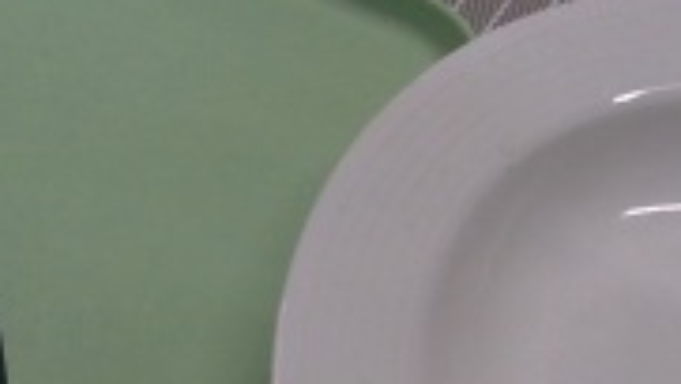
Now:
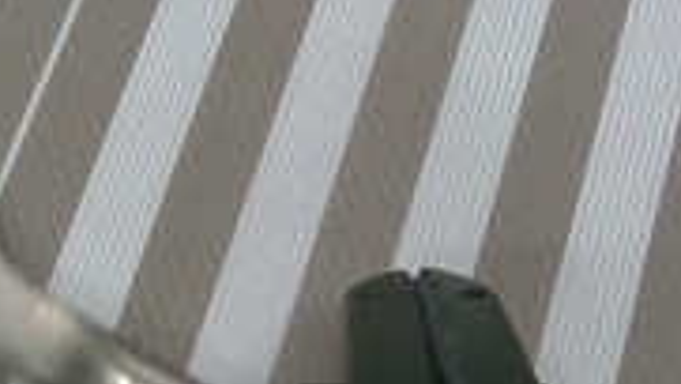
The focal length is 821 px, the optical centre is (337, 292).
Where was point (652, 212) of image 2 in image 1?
out of view
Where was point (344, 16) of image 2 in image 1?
out of view
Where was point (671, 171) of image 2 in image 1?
out of view
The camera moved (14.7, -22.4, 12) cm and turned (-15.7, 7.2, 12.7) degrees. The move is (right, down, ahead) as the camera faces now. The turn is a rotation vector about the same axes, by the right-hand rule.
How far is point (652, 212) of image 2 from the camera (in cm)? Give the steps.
Match in image 1: out of view, so can't triangulate
Estimated depth ≈ 11.7 cm
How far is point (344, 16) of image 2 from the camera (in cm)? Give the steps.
Match in image 1: out of view, so can't triangulate
Estimated depth ≈ 12.3 cm
